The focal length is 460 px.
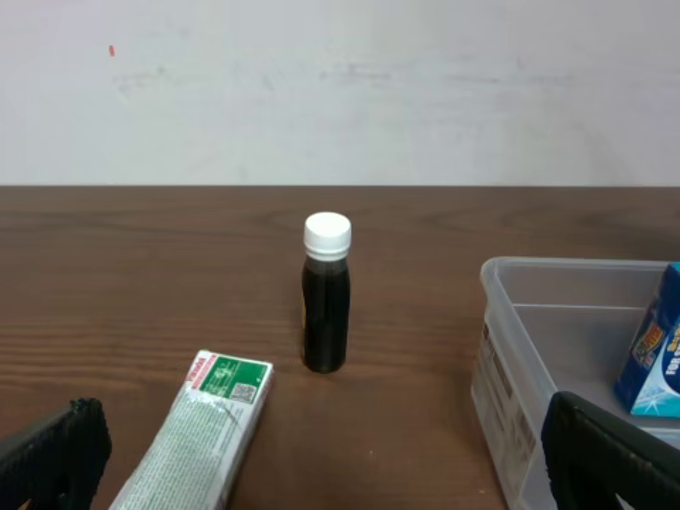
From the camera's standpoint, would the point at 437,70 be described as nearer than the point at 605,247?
No

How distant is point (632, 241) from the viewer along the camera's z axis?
529 mm

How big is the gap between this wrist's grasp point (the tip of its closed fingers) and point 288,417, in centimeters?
21.9

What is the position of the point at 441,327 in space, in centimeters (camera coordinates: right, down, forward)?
(8.3, 6.0, 38.6)

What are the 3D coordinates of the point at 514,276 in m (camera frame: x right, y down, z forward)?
(0.105, 0.013, 0.284)

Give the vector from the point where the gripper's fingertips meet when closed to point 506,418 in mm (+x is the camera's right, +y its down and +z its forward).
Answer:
(96, 55, 158)

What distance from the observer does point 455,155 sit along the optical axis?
2.006ft

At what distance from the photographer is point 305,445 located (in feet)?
0.929

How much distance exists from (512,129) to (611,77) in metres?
0.127

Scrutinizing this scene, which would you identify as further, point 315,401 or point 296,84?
point 296,84

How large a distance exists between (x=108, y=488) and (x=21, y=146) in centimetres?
49.2

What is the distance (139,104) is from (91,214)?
146mm

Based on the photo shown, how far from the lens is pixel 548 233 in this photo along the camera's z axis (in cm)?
53.6

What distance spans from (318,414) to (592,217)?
1.463 feet

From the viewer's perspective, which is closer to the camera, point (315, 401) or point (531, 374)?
point (531, 374)

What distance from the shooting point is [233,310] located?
0.388m

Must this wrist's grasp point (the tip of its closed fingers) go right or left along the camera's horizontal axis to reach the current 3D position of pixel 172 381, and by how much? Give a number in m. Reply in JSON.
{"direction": "left", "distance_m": 0.113}

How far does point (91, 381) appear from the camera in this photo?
31.4 centimetres

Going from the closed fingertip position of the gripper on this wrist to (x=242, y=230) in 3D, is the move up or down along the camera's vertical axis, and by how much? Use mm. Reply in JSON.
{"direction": "up", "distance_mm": 61}

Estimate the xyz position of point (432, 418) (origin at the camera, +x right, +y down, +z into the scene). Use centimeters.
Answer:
(6.1, 10.8, 30.7)

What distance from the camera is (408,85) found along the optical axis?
22.05 inches

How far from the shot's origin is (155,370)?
32.7 centimetres

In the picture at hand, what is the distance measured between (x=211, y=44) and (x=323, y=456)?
0.458 m

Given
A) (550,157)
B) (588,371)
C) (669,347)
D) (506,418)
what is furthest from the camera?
(550,157)

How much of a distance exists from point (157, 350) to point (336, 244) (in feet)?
0.551

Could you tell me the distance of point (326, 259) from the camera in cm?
29.1

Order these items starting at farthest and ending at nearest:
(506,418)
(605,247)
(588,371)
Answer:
1. (605,247)
2. (588,371)
3. (506,418)
